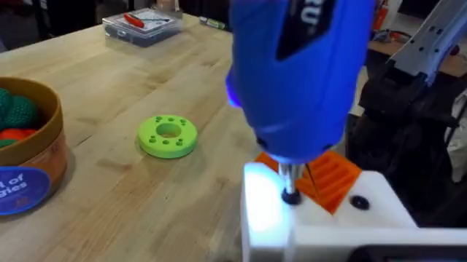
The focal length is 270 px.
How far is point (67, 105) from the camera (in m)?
0.441
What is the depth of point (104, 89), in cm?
49.9
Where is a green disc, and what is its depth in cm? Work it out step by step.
Location: (168, 133)
Endpoints: (138, 136), (196, 136)
Span in pixels = 196 - 138 = 58 px
True span ~ 8.4 cm
Depth = focal length * true span / span in pixels = 270 * 8.4 / 58 = 39.1 cm
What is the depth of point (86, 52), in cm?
60.3
